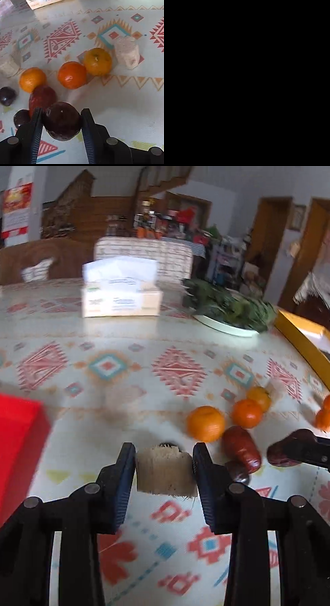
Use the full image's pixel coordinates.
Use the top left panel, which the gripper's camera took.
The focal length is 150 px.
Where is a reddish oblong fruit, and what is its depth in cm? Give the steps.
Pixel: (43, 97)
Opposite edges: (28, 102), (55, 92)
Size in the image = √((55 - 28)² + (102 - 92)²) = 29 px
True size ≈ 3.3 cm
Depth = focal length · true size / size in the image = 150 · 3.3 / 29 = 17.1 cm
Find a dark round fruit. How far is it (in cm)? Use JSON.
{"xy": [62, 124], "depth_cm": 10.3}
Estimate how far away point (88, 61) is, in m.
0.16
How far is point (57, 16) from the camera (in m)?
0.32
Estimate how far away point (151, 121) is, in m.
0.12
